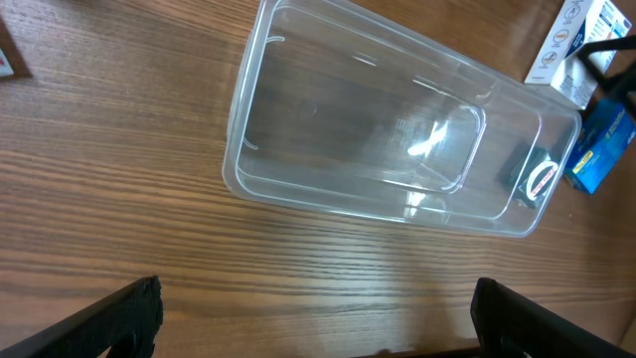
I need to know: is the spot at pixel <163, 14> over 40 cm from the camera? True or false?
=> false
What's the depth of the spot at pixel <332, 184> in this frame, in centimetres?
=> 33.6 cm
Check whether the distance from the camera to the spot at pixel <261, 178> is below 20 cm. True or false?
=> false
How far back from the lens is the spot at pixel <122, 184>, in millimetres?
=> 266 mm
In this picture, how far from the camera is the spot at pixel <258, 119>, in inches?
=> 11.4 in
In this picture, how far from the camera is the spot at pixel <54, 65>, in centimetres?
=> 22.6 cm
